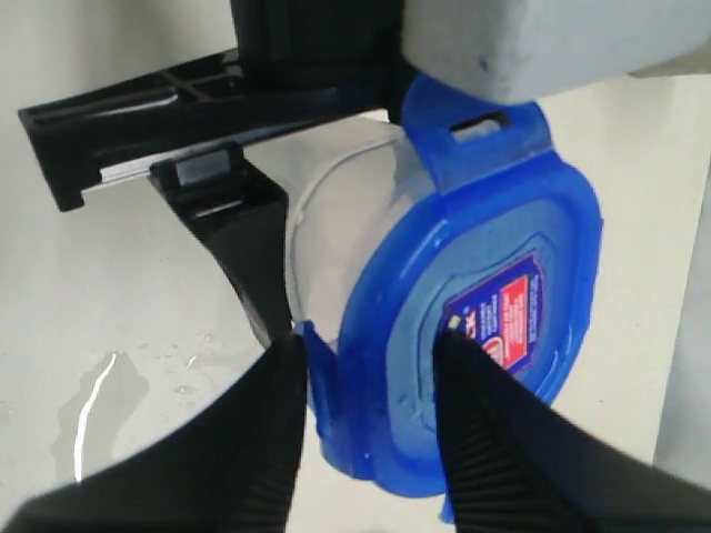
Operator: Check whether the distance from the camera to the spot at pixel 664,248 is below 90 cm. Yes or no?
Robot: yes
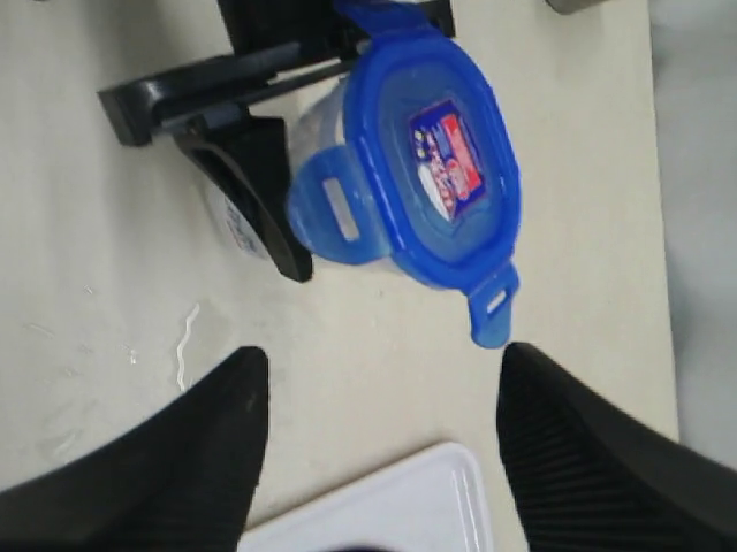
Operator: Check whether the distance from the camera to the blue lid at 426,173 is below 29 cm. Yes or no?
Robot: yes
